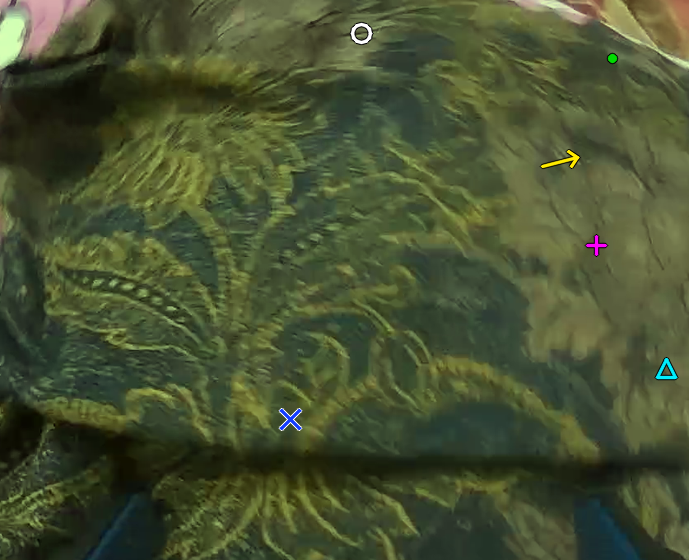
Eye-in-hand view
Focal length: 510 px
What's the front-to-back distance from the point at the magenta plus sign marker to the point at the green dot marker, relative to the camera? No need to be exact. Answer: Just about 48 millimeters.
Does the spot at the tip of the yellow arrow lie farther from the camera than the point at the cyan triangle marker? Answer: Yes.
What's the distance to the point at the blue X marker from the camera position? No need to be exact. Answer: Somewhere near 102 millimeters.
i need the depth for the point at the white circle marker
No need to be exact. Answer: 190 millimeters.
